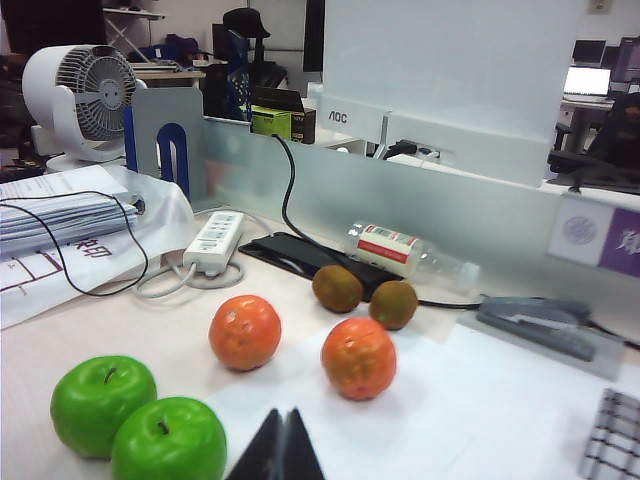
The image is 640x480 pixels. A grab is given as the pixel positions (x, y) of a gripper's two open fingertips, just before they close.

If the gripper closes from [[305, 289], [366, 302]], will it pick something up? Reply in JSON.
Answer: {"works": true}

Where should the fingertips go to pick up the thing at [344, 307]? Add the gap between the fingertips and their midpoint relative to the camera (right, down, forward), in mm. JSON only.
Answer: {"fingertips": [[305, 289], [367, 299]], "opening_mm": 85, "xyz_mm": [14, 74, 606]}

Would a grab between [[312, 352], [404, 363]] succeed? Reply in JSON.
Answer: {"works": true}

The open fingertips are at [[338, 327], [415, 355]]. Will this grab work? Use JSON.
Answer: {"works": false, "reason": "slips"}

